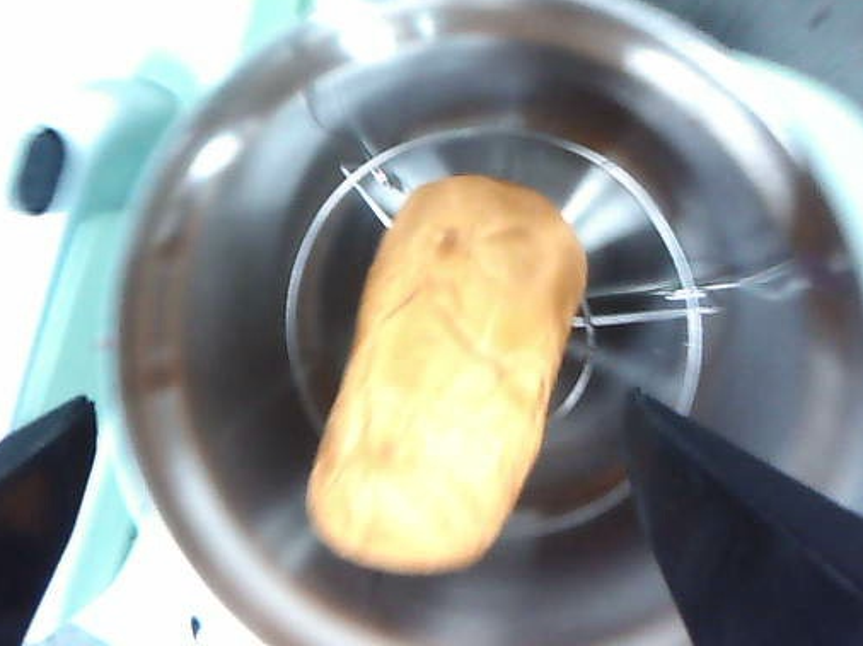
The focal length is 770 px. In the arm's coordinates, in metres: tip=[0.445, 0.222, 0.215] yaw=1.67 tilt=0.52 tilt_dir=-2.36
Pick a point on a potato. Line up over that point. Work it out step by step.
Potato: pixel (430, 445)
Where the gripper would land: (427, 380)
Offset right in the picture: about 0.001 m
Offset up in the picture: about -0.014 m
Picture right, in the arm's axes = (cos(yaw), sin(yaw)) = (cos(1.67), sin(1.67)) = (-0.099, 0.995)
Picture up, in the arm's axes = (-sin(yaw), cos(yaw)) = (-0.995, -0.099)
Move = offset right * picture right + offset up * picture up = 0.001 * (-0.099, 0.995) + (-0.014) * (-0.995, -0.099) = (0.014, 0.002) m
New position = tip + move = (0.445, 0.222) + (0.014, 0.002) = (0.459, 0.224) m
Length of the move = sqrt(0.014^2 + 0.002^2) = 0.014 m
Already lined up (within 0.02 m)? 0.014 < 0.02, so yes
